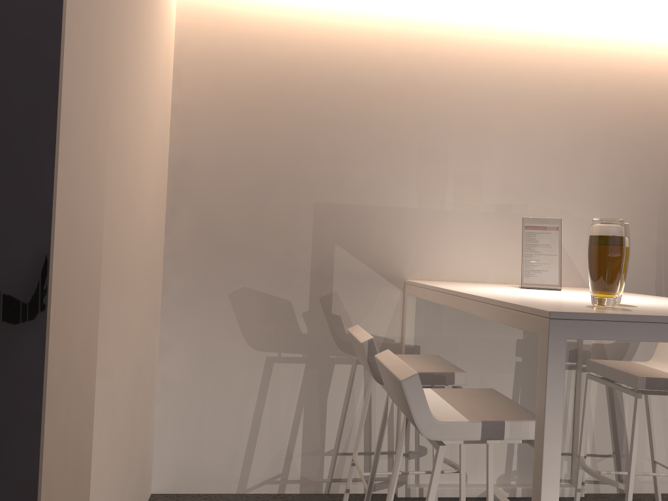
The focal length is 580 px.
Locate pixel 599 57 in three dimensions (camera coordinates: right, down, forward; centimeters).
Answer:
(141, -103, 307)

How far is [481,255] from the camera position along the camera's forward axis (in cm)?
300

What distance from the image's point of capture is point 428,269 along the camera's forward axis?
9.72 feet

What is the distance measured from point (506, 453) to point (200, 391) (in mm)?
1604

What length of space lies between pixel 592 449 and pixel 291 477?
5.23ft

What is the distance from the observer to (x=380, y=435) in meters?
2.32

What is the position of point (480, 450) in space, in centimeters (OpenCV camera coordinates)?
(76, 104, 300)

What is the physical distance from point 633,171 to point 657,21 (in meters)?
0.82

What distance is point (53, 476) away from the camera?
141cm

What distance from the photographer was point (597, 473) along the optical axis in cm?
260

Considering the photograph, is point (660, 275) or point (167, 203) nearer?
point (167, 203)

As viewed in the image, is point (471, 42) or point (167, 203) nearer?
point (167, 203)

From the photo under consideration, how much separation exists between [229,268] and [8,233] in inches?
61.4

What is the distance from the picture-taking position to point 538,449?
4.86ft

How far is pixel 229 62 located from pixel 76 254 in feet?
5.38

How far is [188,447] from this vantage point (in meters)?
2.82

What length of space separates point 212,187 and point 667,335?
80.4 inches

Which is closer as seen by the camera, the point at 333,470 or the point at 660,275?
the point at 333,470

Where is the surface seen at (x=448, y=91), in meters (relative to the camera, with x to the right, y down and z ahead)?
(0.59, -0.82, 2.97)

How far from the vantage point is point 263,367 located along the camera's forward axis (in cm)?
286

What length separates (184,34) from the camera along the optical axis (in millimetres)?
2814
